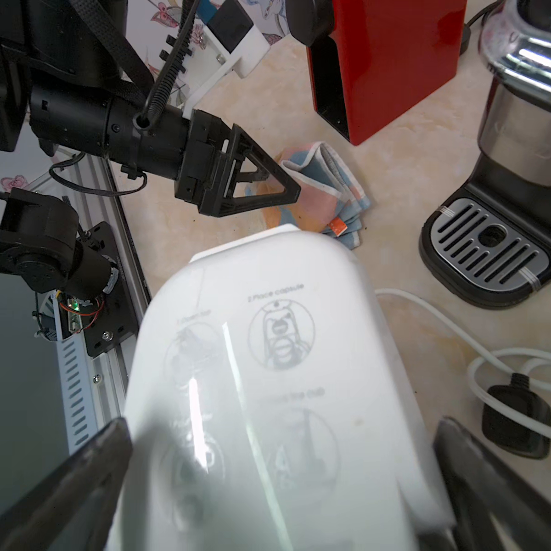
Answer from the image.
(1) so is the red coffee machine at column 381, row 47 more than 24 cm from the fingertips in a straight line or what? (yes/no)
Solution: Yes.
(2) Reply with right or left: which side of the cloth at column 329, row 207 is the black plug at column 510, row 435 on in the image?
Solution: Right.
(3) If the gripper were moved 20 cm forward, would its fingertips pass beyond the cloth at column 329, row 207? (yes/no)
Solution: No.
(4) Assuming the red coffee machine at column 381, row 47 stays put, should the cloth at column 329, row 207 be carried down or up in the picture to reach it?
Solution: Up.
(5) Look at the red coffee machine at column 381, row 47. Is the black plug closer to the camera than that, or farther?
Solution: Closer.
